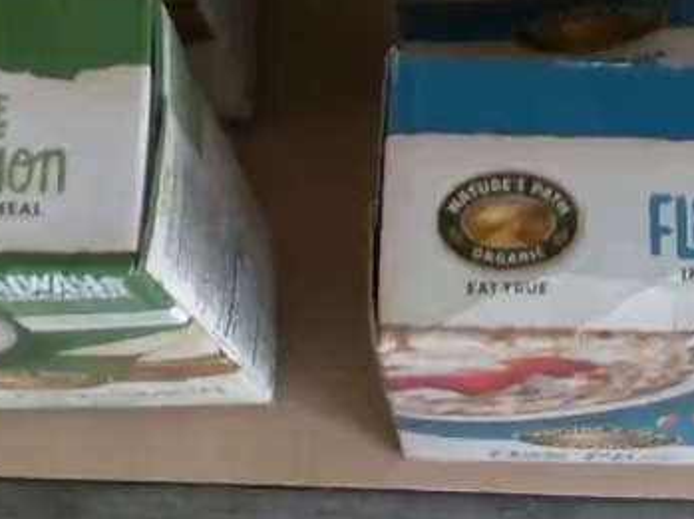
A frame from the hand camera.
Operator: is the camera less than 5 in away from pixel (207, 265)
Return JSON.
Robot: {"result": false}
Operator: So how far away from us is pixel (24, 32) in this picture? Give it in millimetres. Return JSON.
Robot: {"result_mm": 268}
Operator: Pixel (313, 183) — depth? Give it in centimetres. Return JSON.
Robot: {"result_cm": 46.4}
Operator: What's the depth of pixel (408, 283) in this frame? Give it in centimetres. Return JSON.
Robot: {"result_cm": 24.7}
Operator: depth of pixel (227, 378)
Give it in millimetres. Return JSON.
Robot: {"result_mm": 381}
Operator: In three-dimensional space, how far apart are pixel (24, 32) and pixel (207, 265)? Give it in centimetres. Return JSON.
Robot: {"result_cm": 7.4}
